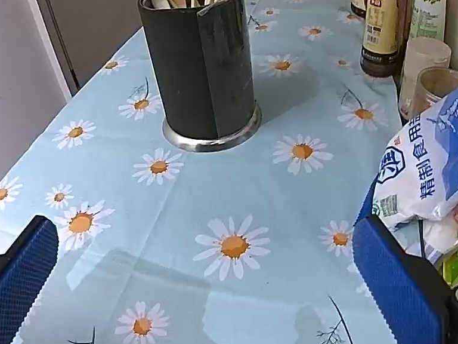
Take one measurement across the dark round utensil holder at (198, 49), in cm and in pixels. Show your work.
True span ≈ 10.0 cm
Edge pixels: (155, 74), (250, 59)
Span in the image = √((250 − 155)² + (74 − 59)²) = 96 px
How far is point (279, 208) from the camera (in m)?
0.322
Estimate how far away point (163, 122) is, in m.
0.453
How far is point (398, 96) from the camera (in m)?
0.423
